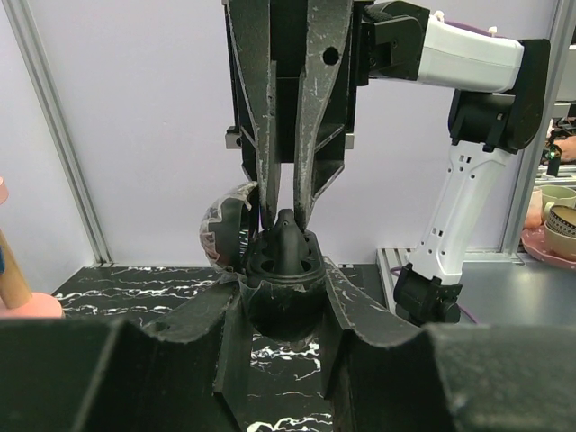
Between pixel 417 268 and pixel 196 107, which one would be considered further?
pixel 196 107

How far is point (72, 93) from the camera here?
771mm

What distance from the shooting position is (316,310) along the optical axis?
97 mm

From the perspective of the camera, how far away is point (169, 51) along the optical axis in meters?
0.72

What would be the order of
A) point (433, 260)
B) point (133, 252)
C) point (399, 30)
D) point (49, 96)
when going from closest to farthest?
point (399, 30), point (433, 260), point (49, 96), point (133, 252)

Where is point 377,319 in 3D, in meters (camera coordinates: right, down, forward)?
(0.021, 0.023, 0.082)

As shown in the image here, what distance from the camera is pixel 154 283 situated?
80.2 cm

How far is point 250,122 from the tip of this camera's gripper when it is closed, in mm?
75

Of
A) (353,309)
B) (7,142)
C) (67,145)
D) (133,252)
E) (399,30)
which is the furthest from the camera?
(133,252)

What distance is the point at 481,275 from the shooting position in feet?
2.43

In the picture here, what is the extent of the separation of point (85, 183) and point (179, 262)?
1.001 feet

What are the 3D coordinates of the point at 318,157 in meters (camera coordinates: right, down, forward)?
(0.016, -0.035, 0.200)

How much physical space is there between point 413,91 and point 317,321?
2.358 ft

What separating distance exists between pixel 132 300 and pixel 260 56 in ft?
2.37

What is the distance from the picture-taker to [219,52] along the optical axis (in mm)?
711

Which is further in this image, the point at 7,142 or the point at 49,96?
the point at 49,96

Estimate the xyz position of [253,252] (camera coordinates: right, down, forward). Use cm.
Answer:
(-1.1, 1.0, 10.9)

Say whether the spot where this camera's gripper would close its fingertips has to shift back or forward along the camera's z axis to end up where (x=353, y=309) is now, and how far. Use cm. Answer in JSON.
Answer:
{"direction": "back", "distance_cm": 6.1}

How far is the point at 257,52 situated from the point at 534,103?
0.40m

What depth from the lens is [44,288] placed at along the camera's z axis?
0.78 metres

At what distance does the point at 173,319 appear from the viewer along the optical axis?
79mm

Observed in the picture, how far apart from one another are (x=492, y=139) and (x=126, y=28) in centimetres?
70.4

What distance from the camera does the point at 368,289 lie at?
0.74 metres

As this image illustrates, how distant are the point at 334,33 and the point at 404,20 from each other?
0.463 ft

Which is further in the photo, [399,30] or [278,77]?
[399,30]

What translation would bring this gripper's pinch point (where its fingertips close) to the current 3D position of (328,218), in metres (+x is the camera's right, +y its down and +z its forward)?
(0.095, -0.022, 0.698)

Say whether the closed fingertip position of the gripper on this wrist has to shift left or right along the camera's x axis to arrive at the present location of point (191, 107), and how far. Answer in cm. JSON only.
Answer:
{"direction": "left", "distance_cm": 21.2}
